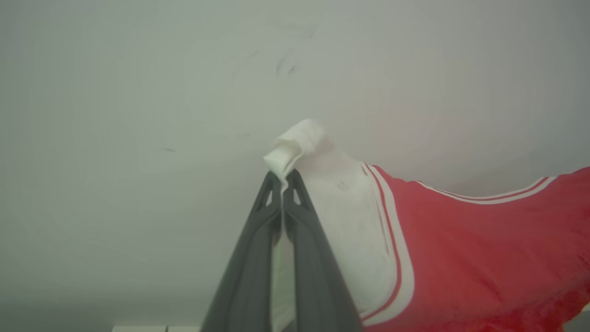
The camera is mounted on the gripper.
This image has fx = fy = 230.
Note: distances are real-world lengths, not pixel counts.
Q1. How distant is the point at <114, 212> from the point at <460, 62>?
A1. 425 mm.

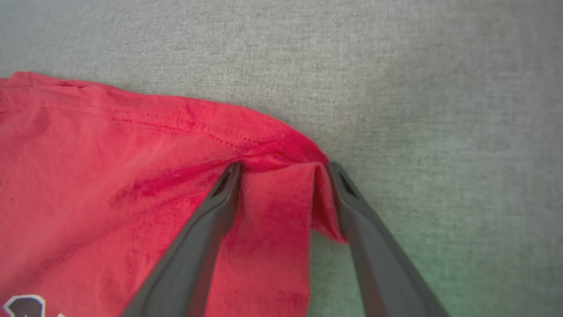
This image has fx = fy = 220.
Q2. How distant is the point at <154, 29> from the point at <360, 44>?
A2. 121 mm.

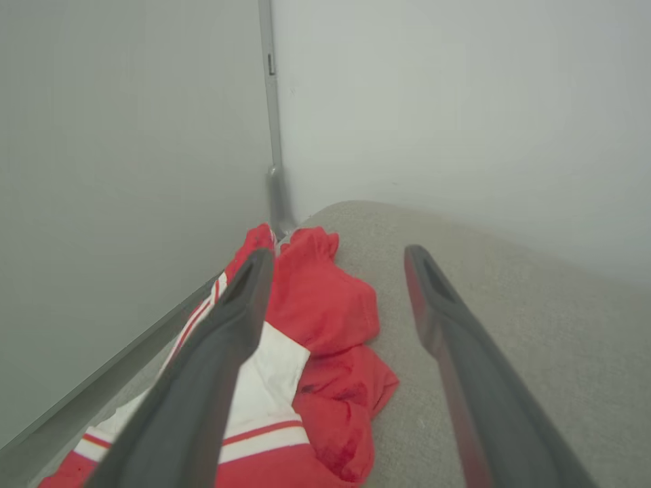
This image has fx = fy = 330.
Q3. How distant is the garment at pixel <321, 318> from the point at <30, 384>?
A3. 471 mm.

